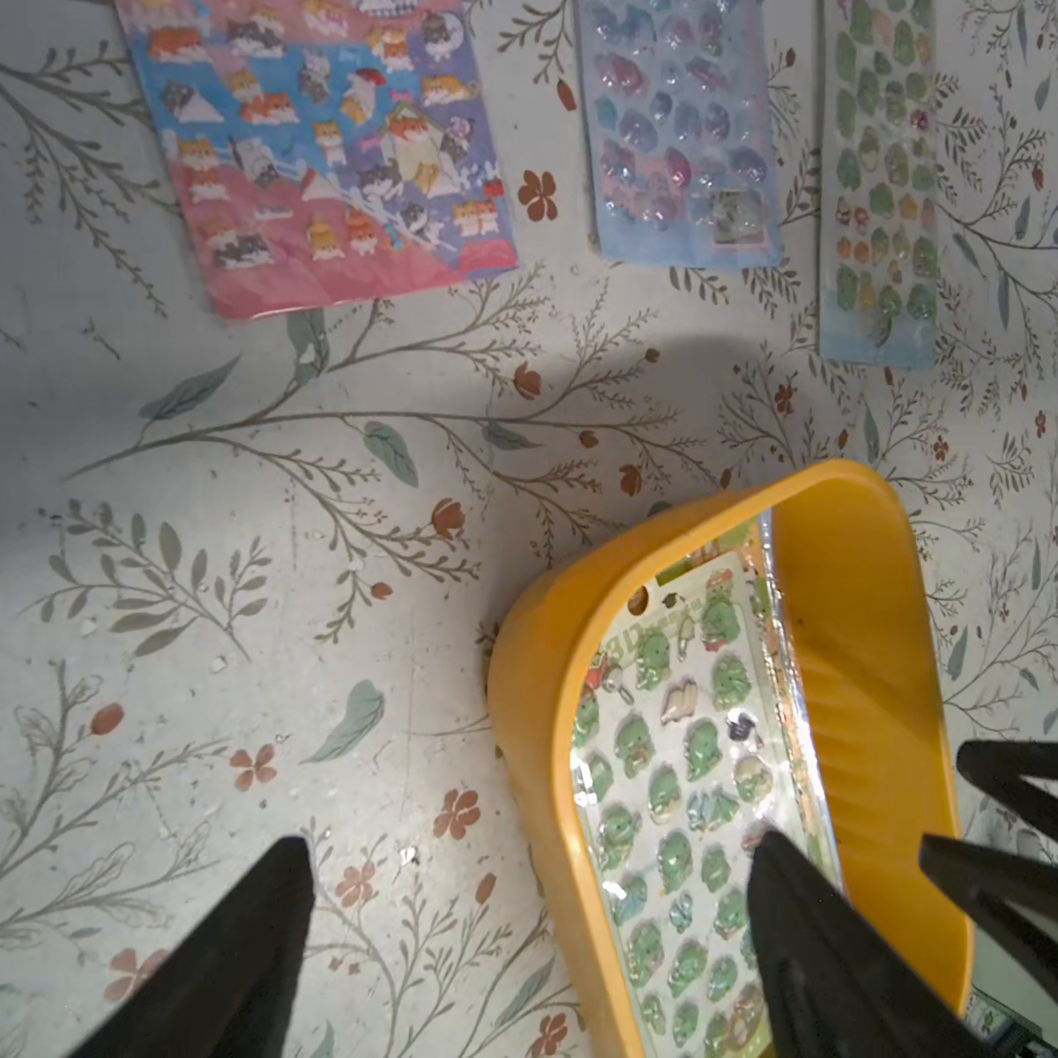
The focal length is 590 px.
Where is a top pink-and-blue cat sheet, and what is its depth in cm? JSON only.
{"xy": [313, 104], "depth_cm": 16.8}
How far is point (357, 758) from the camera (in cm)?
18.2
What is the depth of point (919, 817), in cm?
24.1
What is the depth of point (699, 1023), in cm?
21.6
